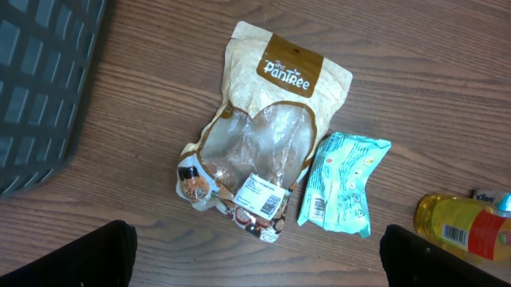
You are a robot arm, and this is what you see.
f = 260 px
- the teal packet at 343,183 approach depth from the fingertips: 17.4 cm.
- the yellow bottle at 462,231 sideways distance from gripper: Right: 21.5 cm.
- tool tip to the tan Pantree pouch at 267,136 along axis: 18.6 cm.
